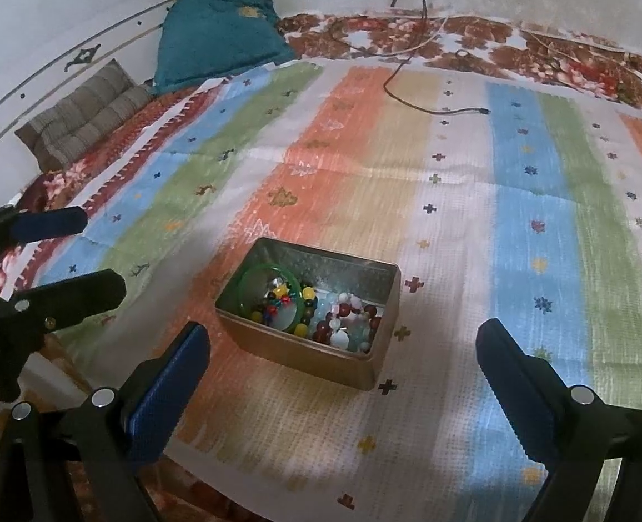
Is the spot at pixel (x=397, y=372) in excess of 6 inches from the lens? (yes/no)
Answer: yes
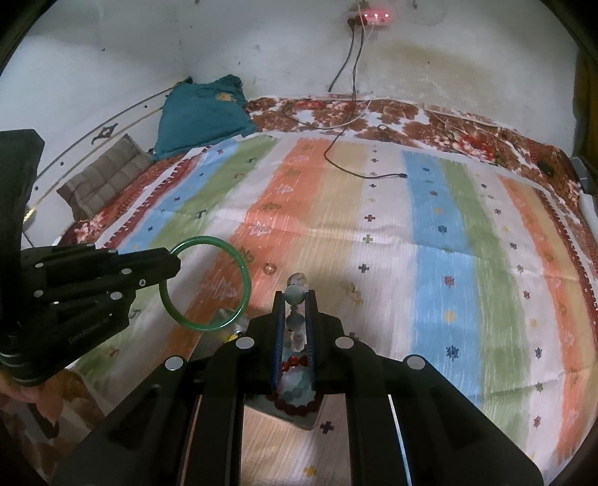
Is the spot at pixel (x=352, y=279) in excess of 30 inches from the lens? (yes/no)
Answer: no
